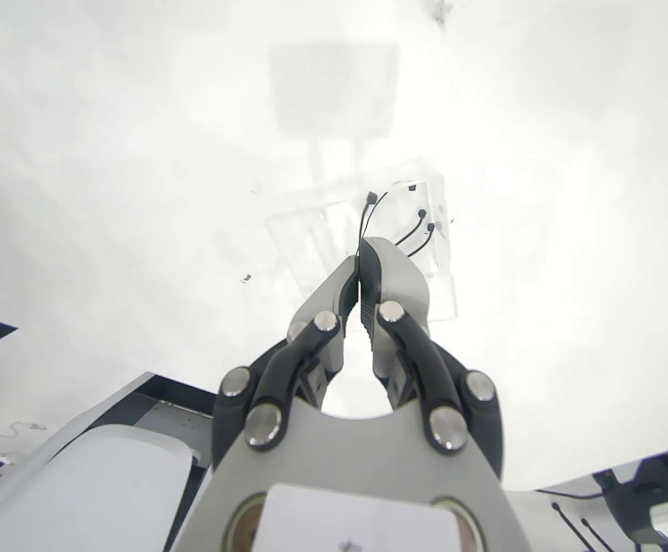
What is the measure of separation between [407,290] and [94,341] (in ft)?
1.166

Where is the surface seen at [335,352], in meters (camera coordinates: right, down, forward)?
(0.001, 0.026, 0.089)

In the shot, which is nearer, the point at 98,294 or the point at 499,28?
the point at 499,28

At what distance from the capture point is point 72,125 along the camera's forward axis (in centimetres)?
15.8

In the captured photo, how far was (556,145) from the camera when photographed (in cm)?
11.7

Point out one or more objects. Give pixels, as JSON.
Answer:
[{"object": "thin black zip tie", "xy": [370, 205]}, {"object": "clear plastic holder", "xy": [327, 225]}]

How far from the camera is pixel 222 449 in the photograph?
0.209 ft

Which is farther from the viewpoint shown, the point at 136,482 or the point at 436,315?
the point at 136,482

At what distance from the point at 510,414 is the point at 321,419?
1.026 feet

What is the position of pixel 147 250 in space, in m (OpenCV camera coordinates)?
(-0.147, -0.022, 0.209)

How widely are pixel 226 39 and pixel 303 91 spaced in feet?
0.141

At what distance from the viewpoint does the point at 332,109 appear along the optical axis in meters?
0.127

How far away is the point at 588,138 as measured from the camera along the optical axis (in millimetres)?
112

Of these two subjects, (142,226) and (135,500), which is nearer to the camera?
(142,226)

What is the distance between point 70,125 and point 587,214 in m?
0.326

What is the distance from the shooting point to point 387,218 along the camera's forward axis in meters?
0.159

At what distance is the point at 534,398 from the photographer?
0.248 meters

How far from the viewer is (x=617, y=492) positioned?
4.272 ft
